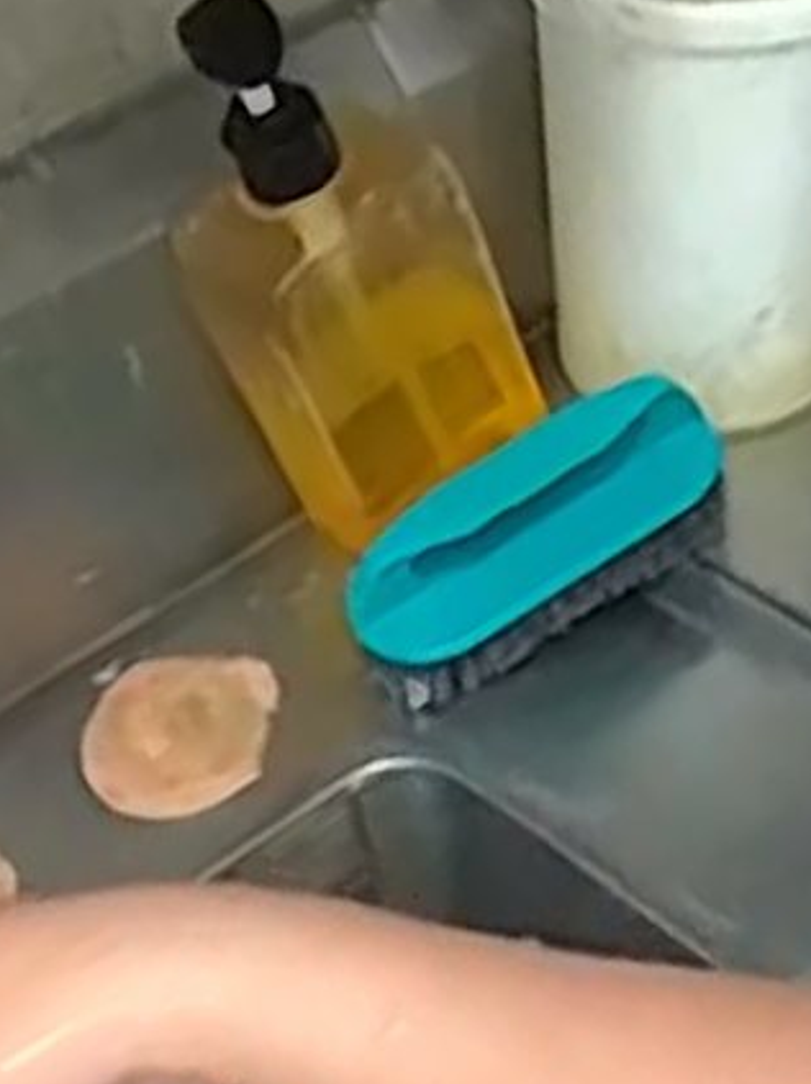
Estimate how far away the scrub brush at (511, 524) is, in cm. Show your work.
Opposite edges: (359, 647), (717, 429)
Real size across the view ≈ 13.7 cm
Apparent size = sqrt((717 - 359)^2 + (647 - 429)^2) = 419 px
Focal length ≈ 2010 px
Distance from the camera = focal length * real size / apparent size = 2010 * 13.7 / 419 = 65.7 cm
